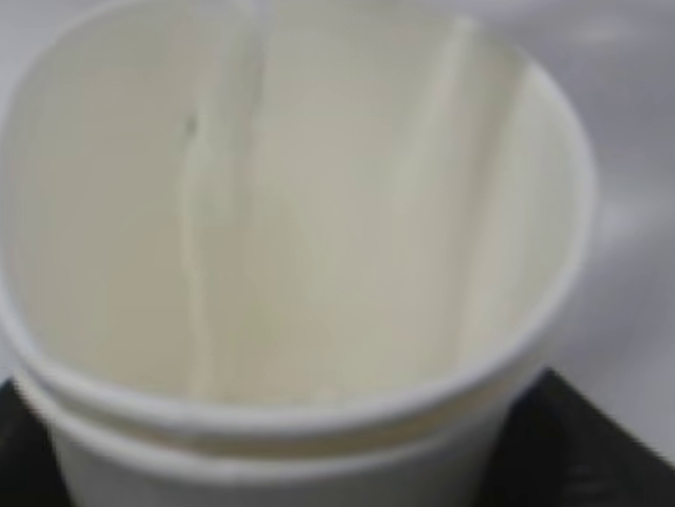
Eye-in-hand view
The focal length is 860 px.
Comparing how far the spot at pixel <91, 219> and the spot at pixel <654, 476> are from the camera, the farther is the spot at pixel <91, 219>.
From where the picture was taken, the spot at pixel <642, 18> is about 14.3 inches away.
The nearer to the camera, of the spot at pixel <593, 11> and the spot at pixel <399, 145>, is the spot at pixel <399, 145>.
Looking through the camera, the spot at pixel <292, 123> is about 4.8 inches away.
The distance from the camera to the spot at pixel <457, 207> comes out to 4.4 inches.
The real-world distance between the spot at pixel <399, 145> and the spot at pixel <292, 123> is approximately 0.6 inches.
